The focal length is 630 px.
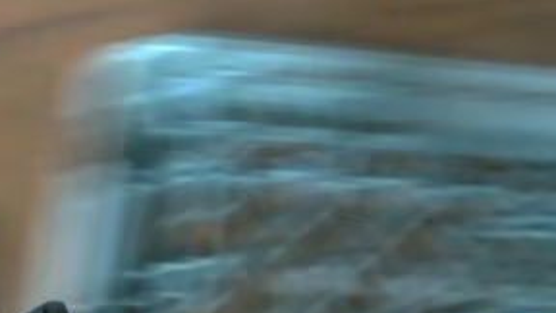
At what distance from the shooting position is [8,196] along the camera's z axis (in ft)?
1.284

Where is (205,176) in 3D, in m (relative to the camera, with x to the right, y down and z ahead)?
(-0.043, 0.012, 0.381)

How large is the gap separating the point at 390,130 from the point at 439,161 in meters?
0.034

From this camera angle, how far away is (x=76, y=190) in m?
0.389

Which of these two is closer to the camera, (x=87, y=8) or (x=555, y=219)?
(x=555, y=219)

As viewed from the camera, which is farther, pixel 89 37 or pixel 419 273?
pixel 89 37

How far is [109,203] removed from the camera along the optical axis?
0.383m

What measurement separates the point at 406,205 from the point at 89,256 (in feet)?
0.618

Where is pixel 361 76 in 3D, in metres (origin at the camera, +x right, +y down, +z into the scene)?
(0.052, -0.050, 0.384)

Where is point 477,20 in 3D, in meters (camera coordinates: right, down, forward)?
(0.139, -0.095, 0.425)

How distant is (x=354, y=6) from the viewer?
0.429 m

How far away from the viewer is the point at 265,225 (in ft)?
1.222

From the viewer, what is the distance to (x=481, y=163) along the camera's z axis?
1.230 ft

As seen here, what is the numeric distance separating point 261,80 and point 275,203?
7.7cm

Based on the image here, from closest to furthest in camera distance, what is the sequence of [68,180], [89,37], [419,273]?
[419,273] < [68,180] < [89,37]

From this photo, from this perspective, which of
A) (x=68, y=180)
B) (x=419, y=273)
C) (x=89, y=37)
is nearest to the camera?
(x=419, y=273)

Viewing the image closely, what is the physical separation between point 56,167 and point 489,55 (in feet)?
0.956

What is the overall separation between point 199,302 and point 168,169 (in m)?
0.082

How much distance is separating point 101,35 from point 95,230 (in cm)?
13.4

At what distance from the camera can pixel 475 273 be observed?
36.0 cm

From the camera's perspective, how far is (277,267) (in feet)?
1.199

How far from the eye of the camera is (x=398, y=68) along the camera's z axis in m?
0.387
